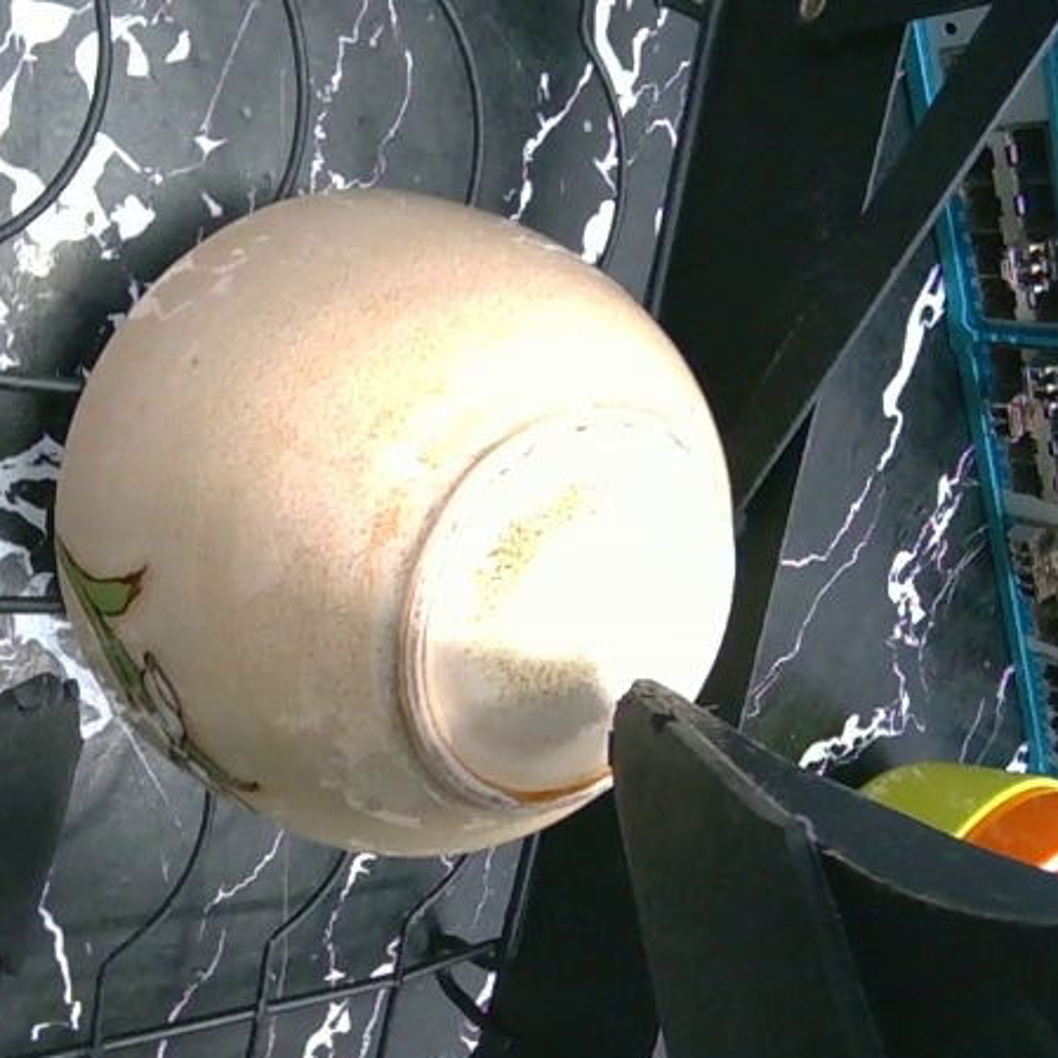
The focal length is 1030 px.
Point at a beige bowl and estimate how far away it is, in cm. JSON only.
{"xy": [399, 517], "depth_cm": 12.7}
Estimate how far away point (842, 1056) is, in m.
0.07
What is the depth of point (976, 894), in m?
0.07
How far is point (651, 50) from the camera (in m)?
0.23
